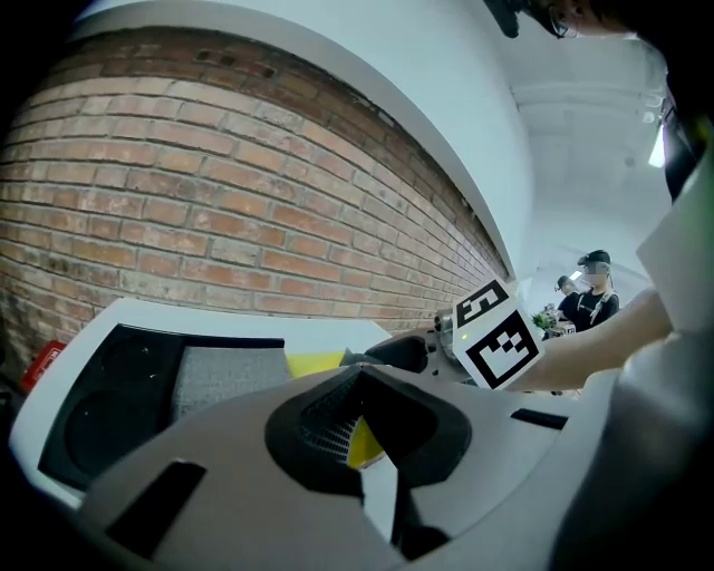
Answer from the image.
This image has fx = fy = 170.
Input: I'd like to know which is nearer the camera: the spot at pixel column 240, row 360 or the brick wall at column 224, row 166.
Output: The spot at pixel column 240, row 360.
